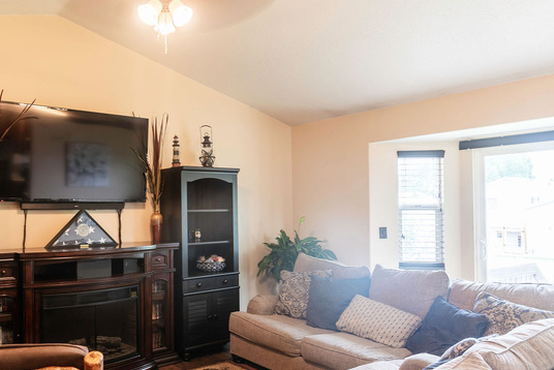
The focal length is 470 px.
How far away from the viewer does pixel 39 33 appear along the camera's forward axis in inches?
147

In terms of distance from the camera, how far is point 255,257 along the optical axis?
5.24 m

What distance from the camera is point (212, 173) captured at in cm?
450

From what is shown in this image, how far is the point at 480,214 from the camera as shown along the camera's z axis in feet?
16.5

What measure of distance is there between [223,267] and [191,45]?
212 cm

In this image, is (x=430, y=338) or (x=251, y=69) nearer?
(x=430, y=338)

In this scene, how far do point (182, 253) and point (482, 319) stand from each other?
2421 mm

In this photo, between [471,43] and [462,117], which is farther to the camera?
[462,117]

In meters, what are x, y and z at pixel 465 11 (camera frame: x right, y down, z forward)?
(1.13, -1.07, 3.24)

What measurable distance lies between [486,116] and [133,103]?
10.0 ft

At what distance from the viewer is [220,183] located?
485 centimetres

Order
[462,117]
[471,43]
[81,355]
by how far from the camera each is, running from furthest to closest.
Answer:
[462,117] > [471,43] > [81,355]

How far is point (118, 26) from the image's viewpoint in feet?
12.8

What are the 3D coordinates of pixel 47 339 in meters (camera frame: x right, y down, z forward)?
(-1.72, 1.16, 3.19)

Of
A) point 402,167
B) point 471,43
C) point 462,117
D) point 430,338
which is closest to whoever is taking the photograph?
point 430,338

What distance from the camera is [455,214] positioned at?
5.12 meters

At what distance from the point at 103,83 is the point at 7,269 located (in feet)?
6.27

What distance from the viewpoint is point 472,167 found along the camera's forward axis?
198 inches

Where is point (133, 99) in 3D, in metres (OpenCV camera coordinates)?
(-1.39, -0.82, 4.34)

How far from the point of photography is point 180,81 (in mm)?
4719

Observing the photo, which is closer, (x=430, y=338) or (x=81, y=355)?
(x=81, y=355)

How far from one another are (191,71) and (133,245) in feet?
6.00

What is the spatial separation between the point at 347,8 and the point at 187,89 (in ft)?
6.59
